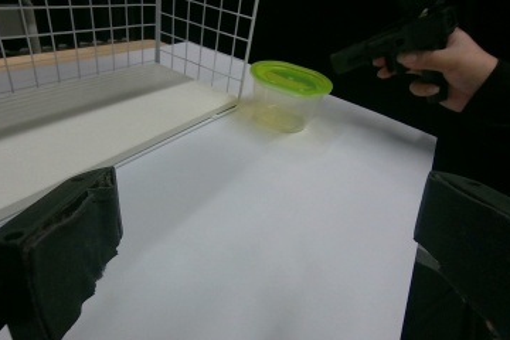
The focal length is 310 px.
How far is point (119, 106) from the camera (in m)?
0.337
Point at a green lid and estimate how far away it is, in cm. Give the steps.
Position in the image: (301, 81)
Endpoints: (251, 67), (331, 91)
Size in the image = √((331 − 251)² + (91 − 67)²) = 84 px
Physical size ≈ 10.2 cm
Depth = focal length × physical size ÷ size in the image = 310 × 10.2 ÷ 84 = 37.6 cm
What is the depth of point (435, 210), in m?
0.084
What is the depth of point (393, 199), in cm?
31.4
